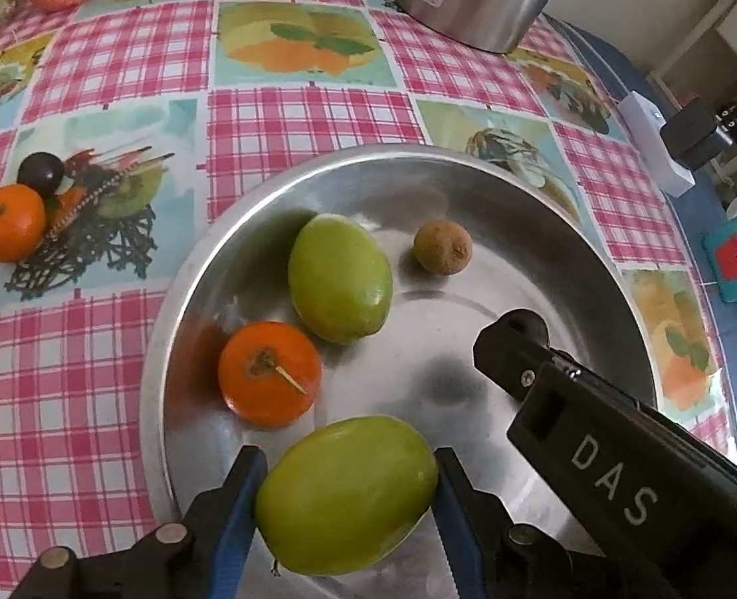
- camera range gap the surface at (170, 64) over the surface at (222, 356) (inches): 2.8
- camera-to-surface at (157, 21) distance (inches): 8.6
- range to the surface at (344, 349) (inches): 6.6
